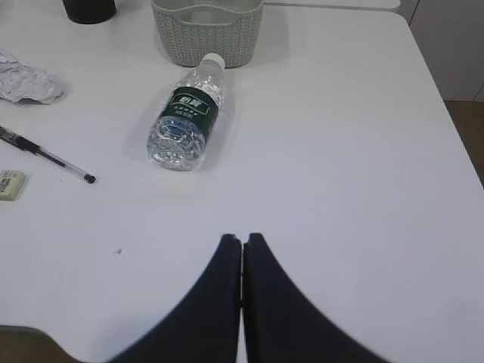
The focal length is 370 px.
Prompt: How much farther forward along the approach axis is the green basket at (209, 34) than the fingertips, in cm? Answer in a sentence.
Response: Measured along the approach axis, the fingertips are short of the green basket at (209, 34) by 43 cm.

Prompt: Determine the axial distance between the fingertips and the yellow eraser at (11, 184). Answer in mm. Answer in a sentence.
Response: The axial distance from the jaws to the yellow eraser at (11, 184) is 255 mm.

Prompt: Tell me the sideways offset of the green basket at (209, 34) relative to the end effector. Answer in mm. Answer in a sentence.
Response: Centering the tool tip on the green basket at (209, 34) calls for a sideways translation of 33 mm to the left.

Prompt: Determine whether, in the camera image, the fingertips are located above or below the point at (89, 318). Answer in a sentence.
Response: The fingertips appear above the point at (89, 318) in the camera image.

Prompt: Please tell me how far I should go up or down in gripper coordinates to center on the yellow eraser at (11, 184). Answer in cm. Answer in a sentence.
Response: The TCP, moving up or down in the gripper frame to center on the yellow eraser at (11, 184), needs to go 11 cm down.

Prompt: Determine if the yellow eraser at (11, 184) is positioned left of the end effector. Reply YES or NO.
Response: YES.

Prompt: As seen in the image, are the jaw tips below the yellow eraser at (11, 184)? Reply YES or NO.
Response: YES.

